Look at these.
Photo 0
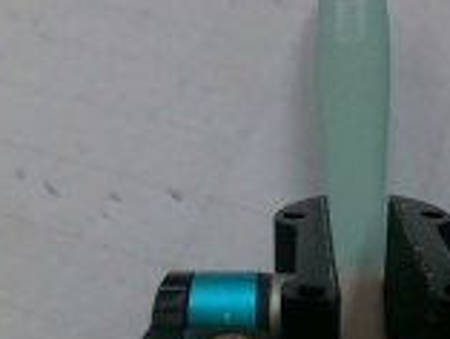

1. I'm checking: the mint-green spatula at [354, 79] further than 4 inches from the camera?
yes
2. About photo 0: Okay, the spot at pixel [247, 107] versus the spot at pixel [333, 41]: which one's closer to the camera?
spot at pixel [333, 41]
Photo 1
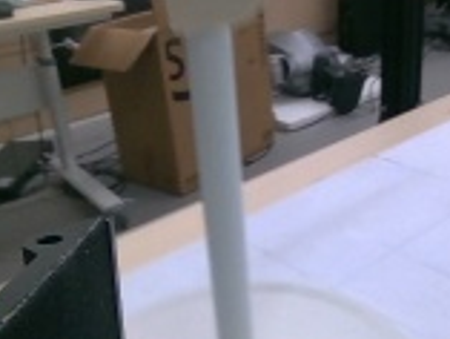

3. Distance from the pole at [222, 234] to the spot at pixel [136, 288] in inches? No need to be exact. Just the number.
7
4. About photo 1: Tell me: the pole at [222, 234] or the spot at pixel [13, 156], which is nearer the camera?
pole at [222, 234]
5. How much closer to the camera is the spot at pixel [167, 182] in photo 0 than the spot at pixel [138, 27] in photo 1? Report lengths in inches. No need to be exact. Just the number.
79
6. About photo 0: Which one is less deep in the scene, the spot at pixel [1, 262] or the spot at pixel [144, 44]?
spot at pixel [1, 262]
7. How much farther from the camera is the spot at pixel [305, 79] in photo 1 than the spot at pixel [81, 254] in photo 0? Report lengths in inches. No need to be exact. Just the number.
101
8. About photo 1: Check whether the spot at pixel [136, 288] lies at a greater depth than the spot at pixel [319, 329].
yes
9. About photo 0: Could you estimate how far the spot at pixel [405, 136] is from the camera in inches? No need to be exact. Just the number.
6
